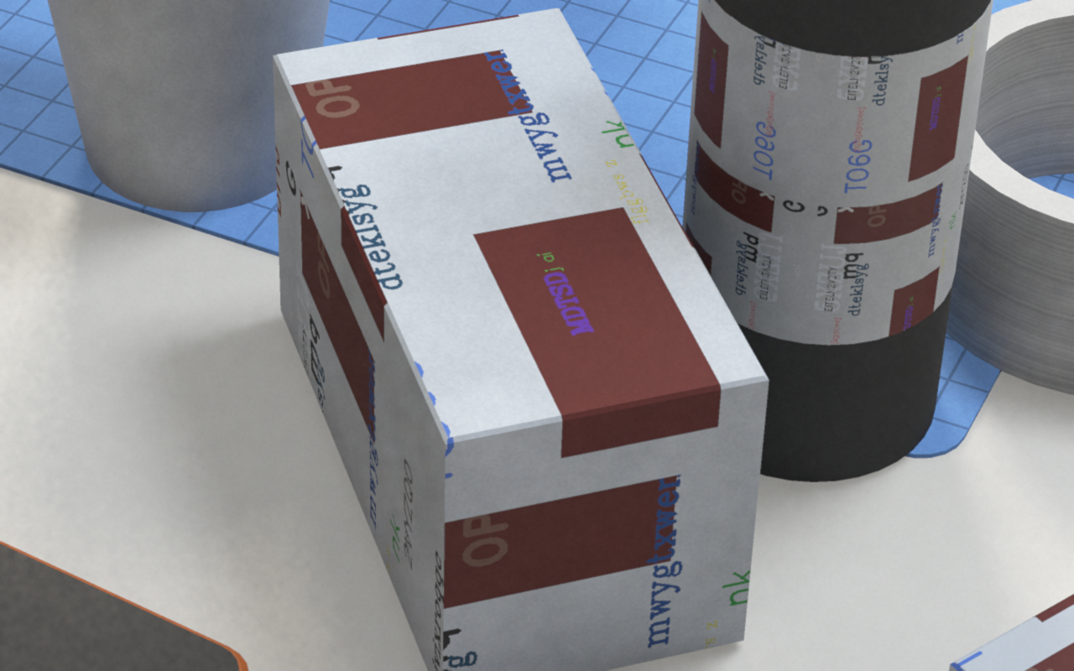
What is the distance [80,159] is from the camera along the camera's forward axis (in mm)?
812

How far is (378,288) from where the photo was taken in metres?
0.663

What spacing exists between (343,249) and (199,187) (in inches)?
4.44

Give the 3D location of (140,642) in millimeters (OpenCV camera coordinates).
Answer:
(-81, 63, 679)

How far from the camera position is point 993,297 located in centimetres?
75.1

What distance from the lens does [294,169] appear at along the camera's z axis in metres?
0.722

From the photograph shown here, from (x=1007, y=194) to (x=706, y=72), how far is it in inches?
3.48

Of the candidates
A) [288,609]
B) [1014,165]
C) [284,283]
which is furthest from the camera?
[1014,165]

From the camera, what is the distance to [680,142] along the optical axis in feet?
2.701

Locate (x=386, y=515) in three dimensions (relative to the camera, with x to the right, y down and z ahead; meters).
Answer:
(-0.032, 0.038, 0.695)

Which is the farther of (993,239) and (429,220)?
(993,239)

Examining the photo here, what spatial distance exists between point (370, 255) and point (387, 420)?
0.034 m

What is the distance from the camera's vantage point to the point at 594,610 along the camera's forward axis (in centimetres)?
67.2

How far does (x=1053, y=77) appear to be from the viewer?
0.797 metres

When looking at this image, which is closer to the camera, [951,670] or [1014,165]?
[951,670]

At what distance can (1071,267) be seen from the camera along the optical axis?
733 mm

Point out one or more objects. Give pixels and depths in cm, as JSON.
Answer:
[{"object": "box", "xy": [515, 350], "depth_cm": 64.9}]

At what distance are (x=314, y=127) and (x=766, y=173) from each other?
0.097 metres
